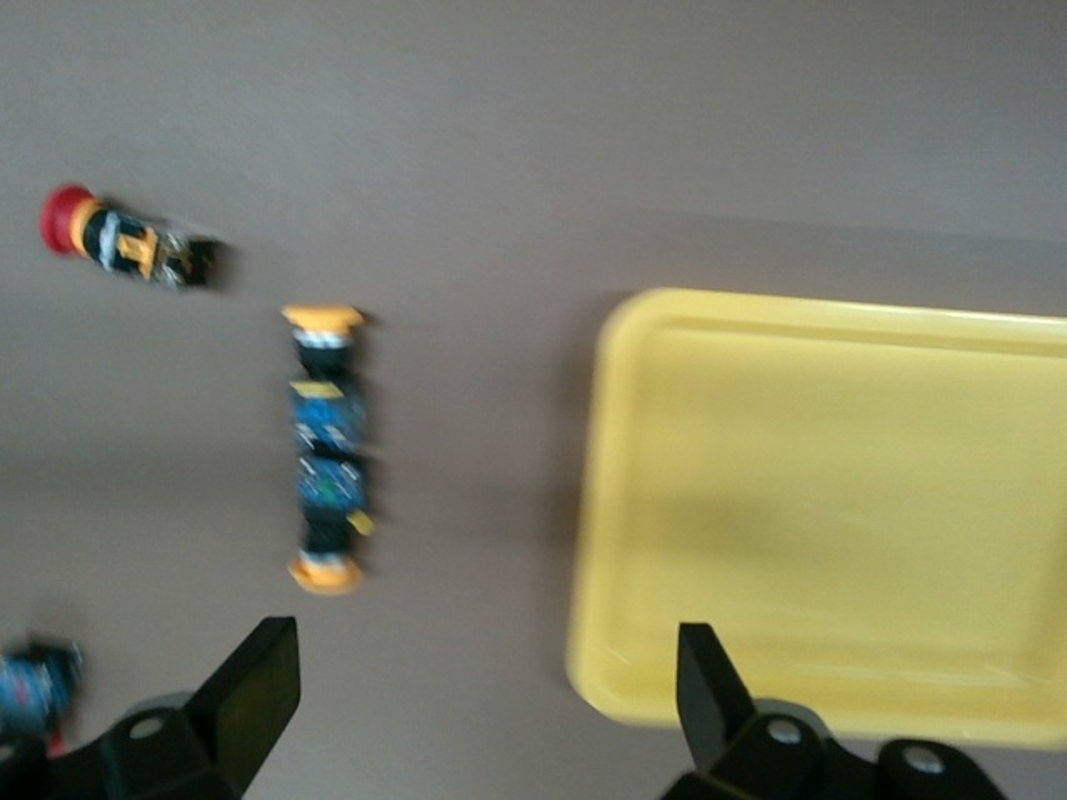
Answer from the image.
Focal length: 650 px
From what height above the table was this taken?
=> 36.6 centimetres
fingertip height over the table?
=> 21.9 centimetres
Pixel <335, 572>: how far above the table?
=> 1.6 centimetres
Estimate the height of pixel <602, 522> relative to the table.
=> 1.6 centimetres
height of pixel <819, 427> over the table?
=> 0.0 centimetres
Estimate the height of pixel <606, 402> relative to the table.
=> 1.6 centimetres
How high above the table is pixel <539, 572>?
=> 0.0 centimetres
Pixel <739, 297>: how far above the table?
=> 2.1 centimetres
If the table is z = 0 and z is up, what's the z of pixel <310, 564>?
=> 1.6 centimetres
